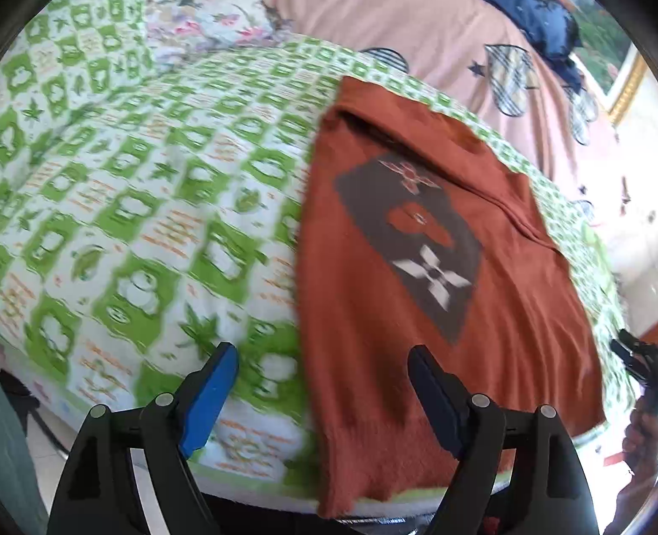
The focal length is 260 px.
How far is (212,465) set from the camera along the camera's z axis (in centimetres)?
8.2

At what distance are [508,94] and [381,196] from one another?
1.925 feet

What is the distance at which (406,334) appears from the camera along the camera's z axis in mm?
140

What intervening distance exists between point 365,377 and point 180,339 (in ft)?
0.29

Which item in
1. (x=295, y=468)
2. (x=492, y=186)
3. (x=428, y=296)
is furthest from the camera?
(x=492, y=186)

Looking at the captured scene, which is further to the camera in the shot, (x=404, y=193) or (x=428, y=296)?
(x=404, y=193)

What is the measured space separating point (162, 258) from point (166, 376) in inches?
2.33

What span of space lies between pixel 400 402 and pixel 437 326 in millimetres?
57

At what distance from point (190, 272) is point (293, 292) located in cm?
5.4

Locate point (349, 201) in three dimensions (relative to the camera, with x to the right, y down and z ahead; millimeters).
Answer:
(15, -50, 191)

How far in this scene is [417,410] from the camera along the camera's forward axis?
0.381 ft

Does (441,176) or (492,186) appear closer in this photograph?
(441,176)

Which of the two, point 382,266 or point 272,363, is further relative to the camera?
point 382,266

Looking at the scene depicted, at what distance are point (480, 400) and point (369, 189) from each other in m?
0.18

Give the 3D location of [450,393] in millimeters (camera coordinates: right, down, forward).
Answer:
(42, 42, 74)

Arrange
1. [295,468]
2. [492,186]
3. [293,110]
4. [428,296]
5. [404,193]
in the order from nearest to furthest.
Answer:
1. [295,468]
2. [428,296]
3. [404,193]
4. [293,110]
5. [492,186]

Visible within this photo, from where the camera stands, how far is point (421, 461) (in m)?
0.10

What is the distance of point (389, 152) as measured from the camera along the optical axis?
0.867 feet

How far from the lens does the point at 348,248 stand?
0.539 feet

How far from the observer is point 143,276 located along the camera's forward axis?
10.4 cm

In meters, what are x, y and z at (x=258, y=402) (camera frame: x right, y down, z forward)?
(-0.030, 0.057, 0.098)

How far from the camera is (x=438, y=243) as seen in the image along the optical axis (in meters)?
0.20

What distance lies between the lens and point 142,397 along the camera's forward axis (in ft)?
0.28
